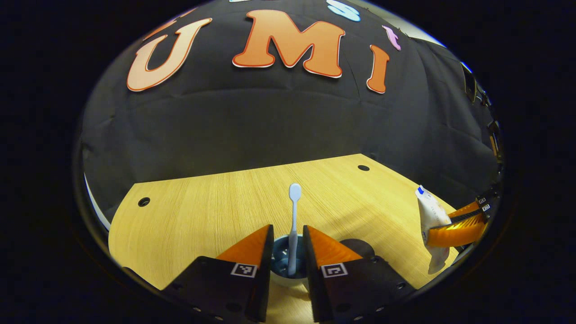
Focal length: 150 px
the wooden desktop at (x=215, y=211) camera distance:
33 cm
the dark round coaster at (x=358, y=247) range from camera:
23 cm
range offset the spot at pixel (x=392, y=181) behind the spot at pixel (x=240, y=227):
17 cm
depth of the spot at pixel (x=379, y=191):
42 cm
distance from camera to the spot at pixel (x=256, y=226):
30 cm
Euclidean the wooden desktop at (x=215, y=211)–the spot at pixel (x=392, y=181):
63 cm
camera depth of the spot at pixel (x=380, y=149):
77 cm
